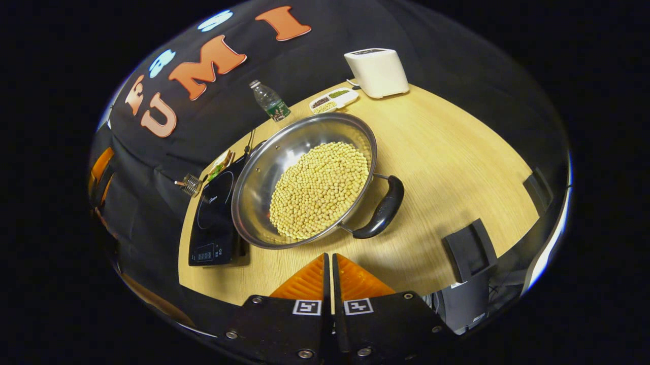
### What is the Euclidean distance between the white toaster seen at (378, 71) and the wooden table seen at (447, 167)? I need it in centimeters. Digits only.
29.2

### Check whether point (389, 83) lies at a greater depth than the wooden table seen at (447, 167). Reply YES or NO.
YES

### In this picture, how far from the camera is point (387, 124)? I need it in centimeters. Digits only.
29.0

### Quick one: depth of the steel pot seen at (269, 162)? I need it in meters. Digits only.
0.317

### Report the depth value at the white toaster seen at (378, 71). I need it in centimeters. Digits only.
27.3

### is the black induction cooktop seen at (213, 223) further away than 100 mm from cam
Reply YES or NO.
YES

